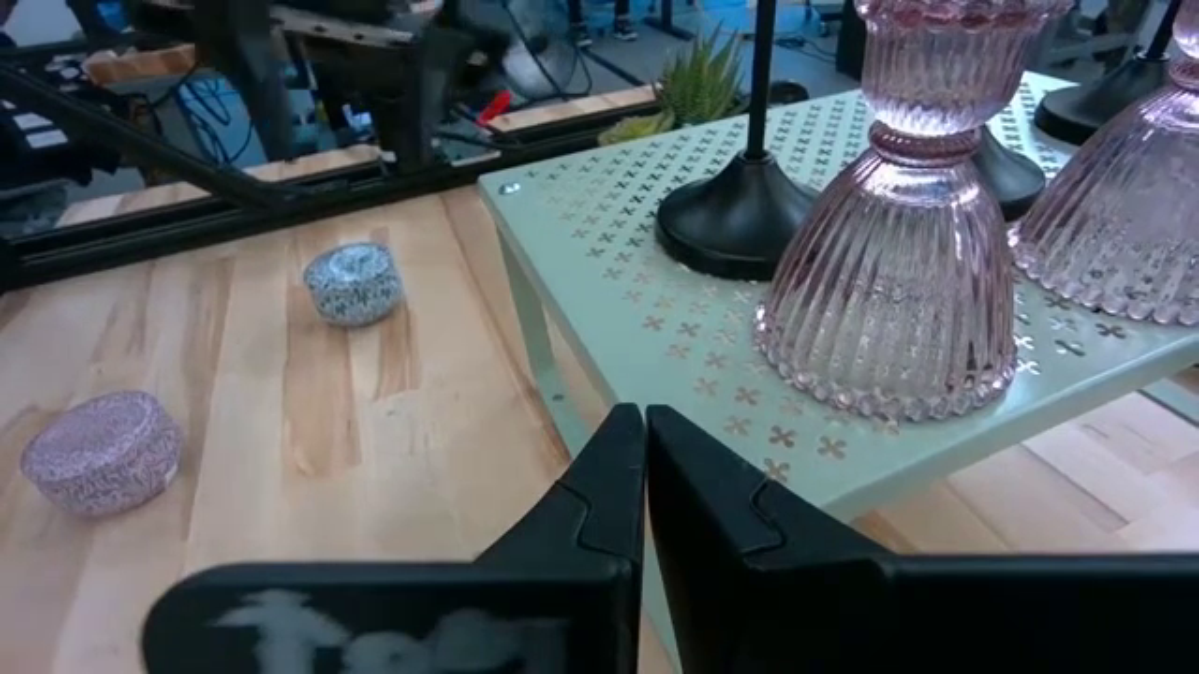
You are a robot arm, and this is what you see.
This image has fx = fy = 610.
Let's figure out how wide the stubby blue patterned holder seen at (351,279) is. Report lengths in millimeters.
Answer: The stubby blue patterned holder seen at (351,279): about 60 millimeters.
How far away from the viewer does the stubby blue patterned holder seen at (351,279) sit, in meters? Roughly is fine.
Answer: Close to 0.41 meters.
